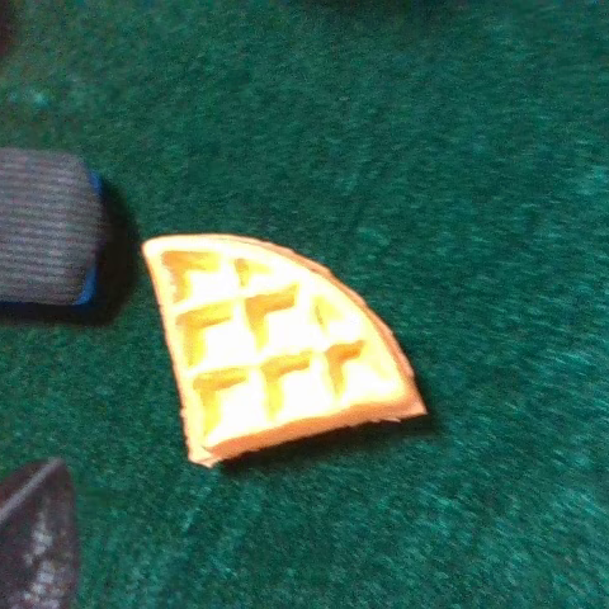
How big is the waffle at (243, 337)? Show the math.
True size ≈ 7.1 cm
Edges: (171, 355), (367, 307)
Size in the image = √((367 - 171)² + (355 - 307)²) = 202 px
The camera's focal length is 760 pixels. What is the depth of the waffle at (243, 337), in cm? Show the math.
Distance from the camera = focal length × true size / size in the image = 760 × 7.1 / 202 = 26.7 cm
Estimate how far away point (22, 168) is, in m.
0.278
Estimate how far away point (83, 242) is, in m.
0.279
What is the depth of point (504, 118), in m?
0.311
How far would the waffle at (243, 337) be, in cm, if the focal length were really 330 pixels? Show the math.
Distance from the camera = focal length × true size / size in the image = 330 × 7.1 / 202 = 11.6 cm
